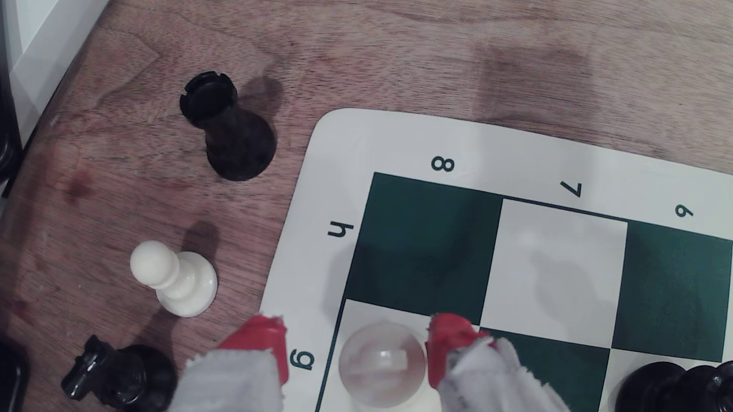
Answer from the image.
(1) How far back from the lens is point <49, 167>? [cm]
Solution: The depth is 19.2 centimetres.
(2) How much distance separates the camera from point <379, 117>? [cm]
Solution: Depth: 18.1 centimetres.
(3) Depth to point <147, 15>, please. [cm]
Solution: Its depth is about 20.9 centimetres.
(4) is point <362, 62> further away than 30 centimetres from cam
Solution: no
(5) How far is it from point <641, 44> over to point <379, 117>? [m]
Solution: Somewhere around 0.091 metres.
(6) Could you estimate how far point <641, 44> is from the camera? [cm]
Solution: About 18.1 centimetres from the camera.
